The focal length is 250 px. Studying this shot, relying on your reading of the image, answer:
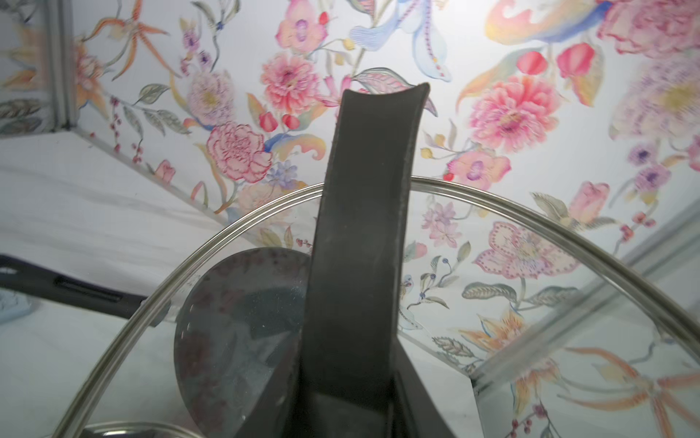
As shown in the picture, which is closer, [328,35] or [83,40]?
[328,35]

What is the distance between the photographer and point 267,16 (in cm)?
44.3

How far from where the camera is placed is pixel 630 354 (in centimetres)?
39.6

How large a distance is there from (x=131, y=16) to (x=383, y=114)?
681 mm

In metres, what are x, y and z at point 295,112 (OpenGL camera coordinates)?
(-0.095, 0.185, -0.496)

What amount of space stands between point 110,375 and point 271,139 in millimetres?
454

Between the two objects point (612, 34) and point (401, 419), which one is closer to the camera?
point (401, 419)

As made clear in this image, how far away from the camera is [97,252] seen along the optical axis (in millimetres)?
406

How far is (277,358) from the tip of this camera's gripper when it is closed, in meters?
0.28

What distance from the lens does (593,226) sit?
44.2cm

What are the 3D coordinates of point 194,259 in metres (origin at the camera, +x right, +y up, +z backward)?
(-0.109, -0.034, -0.181)

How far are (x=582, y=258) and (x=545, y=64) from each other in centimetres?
39.2

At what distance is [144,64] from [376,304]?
2.305 ft

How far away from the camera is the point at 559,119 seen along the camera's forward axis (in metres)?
0.40

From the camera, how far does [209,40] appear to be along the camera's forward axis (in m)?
0.48

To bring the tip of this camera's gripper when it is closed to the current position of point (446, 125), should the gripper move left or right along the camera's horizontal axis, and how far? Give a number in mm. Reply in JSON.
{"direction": "right", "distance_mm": 190}

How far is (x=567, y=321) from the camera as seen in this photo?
48.6 centimetres

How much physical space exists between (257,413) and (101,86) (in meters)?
0.80

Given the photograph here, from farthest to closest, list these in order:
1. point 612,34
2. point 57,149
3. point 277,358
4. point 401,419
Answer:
point 57,149 → point 612,34 → point 277,358 → point 401,419

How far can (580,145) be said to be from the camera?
40.5cm

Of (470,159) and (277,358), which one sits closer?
(277,358)

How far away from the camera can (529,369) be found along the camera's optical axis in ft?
1.72

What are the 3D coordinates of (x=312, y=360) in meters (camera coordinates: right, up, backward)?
(-0.009, -0.043, -0.075)

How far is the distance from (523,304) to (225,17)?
807 mm

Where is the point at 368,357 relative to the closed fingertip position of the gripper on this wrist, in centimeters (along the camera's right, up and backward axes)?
(0.7, 1.0, 2.3)

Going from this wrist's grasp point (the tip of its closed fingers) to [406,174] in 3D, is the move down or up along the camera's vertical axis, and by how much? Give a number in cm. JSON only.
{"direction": "up", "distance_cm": 6.2}

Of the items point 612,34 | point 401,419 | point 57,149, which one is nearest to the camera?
point 401,419
